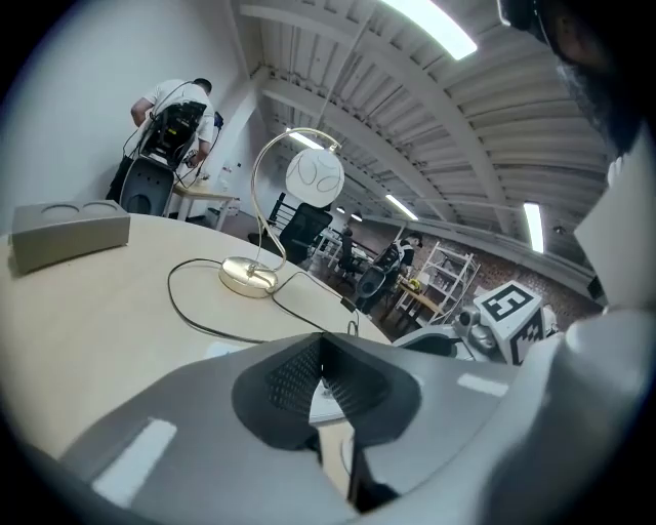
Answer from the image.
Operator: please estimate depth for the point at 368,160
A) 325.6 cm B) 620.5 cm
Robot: A
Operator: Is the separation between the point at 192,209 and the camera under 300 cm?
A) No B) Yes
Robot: B
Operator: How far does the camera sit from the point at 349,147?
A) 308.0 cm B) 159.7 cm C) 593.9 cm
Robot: A
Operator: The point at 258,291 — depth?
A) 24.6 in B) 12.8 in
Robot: B
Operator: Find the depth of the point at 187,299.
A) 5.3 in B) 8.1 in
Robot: B
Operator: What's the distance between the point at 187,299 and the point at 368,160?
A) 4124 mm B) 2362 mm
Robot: A
